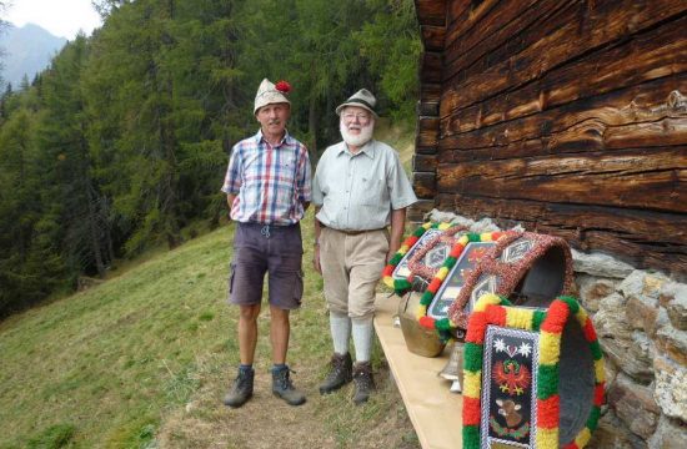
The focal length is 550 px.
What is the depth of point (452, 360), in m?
2.555
